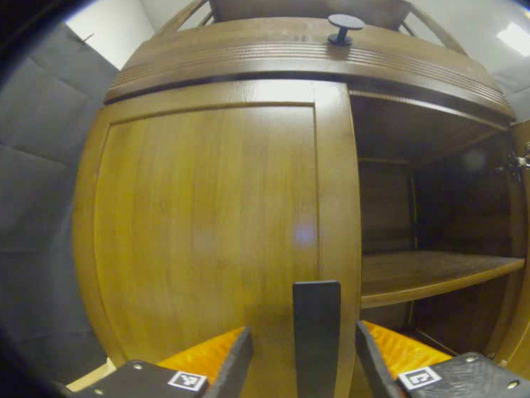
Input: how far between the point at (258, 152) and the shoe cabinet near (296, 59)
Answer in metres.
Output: About 0.125 m.
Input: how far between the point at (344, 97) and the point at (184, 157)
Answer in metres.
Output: About 0.159 m.
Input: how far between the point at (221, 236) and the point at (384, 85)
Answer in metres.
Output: About 0.233 m.
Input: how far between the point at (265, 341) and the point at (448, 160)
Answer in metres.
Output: About 0.511 m.
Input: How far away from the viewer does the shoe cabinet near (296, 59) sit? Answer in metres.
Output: That's 0.190 m.
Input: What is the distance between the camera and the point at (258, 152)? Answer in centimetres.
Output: 18.1 cm from the camera.
